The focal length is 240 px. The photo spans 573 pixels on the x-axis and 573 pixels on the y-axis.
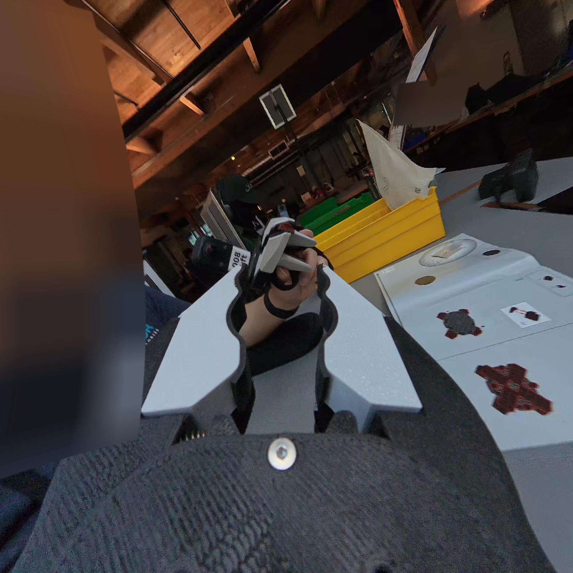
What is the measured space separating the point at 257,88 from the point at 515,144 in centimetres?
401.4

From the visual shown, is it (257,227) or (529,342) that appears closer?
(529,342)

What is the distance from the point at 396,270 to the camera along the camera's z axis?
47.7cm

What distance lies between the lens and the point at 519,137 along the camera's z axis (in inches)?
109.71

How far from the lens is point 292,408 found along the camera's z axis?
1.017 feet

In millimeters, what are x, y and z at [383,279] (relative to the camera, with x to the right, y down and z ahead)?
(191, -13, 472)

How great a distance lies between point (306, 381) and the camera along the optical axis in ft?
1.119

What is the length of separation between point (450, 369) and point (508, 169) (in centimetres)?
55.4

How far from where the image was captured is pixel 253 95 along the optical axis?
4.396 m

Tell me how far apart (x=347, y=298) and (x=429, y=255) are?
0.438 m

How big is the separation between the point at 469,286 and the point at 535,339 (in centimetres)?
11.5

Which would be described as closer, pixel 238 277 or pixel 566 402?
pixel 238 277

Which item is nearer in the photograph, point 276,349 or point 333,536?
point 333,536

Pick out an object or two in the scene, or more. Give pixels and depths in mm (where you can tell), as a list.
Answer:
- green bin (334,211)
- yellow bin (387,229): 486 mm

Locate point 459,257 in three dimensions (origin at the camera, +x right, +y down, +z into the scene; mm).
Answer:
(283, -48, 393)

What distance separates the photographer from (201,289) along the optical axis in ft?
9.251

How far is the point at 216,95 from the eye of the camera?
4.465 metres

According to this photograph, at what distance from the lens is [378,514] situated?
42 millimetres
